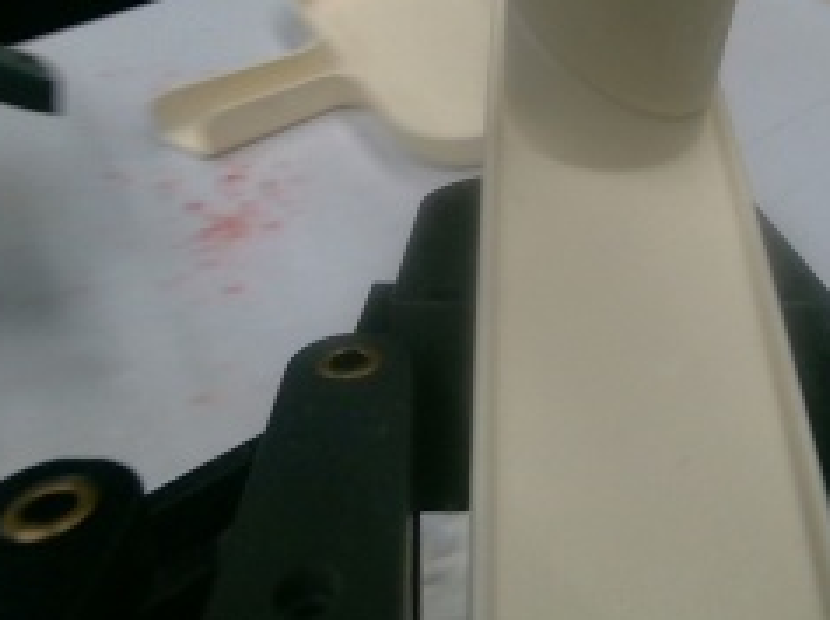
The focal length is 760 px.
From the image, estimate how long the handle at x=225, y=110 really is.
8.2 centimetres
